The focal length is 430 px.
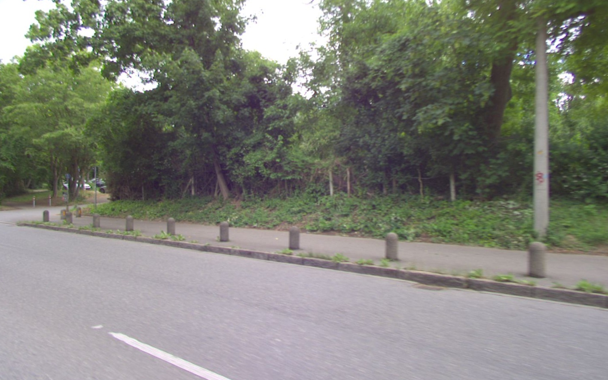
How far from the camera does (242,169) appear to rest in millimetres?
17959

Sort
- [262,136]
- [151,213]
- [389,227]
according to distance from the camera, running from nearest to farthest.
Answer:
[389,227]
[262,136]
[151,213]

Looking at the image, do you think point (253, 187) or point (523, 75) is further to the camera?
point (253, 187)

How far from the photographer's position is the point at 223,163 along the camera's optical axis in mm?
18360

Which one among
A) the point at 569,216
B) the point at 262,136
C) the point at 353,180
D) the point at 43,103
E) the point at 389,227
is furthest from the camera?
the point at 43,103

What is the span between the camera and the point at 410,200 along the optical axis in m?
13.9

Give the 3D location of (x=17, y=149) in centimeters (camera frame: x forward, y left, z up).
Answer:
(3666, 2571, 350)

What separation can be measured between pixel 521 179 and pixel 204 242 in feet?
29.5

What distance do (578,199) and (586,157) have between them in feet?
3.32

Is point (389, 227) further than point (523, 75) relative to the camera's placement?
No

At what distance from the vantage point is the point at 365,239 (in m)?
12.3

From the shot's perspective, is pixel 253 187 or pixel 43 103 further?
pixel 43 103

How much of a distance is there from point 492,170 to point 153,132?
57.3 feet

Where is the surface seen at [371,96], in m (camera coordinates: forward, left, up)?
(14.62, -2.28, 3.06)

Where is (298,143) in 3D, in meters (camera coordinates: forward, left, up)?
(19.55, 0.28, 2.04)

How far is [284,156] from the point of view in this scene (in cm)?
1681

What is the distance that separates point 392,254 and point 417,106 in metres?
5.18

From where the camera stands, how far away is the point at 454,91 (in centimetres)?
1230

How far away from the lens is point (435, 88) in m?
13.0

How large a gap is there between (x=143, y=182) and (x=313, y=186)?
11.7 metres

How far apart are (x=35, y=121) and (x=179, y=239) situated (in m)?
28.3

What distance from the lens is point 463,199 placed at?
1267cm

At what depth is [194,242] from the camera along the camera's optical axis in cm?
1174
